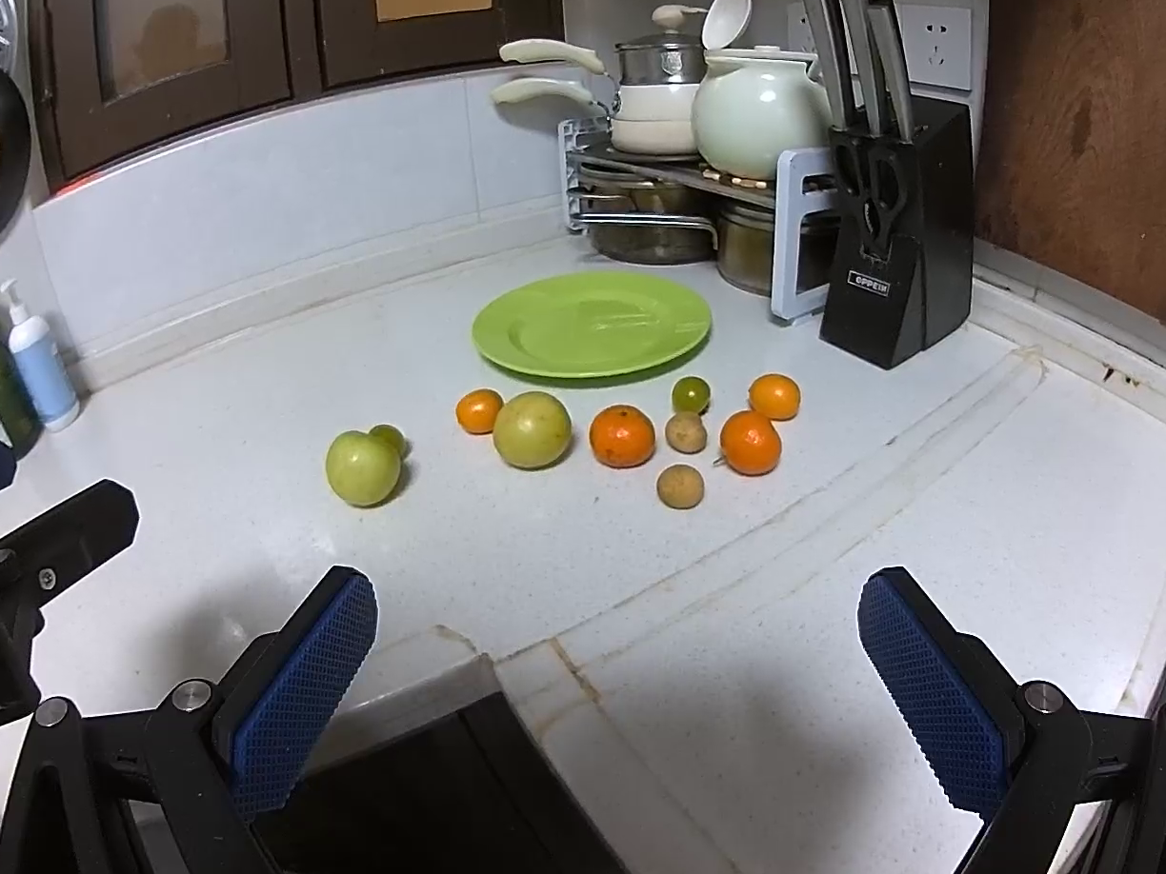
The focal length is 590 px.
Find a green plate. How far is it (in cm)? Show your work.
Position in the image: (580, 327)
Edge pixels: (472, 332), (710, 318)
Size in the image = √((710 - 472)² + (332 - 318)²) = 238 px
Physical size ≈ 21.9 cm
Distance = focal length · physical size / size in the image = 590 · 21.9 / 238 = 54.3 cm
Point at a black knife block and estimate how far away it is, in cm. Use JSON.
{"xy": [897, 301], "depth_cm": 45.0}
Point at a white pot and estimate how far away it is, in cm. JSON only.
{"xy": [760, 103], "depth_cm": 47.5}
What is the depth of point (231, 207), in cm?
56.8
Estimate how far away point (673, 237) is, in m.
0.685
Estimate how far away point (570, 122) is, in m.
0.729
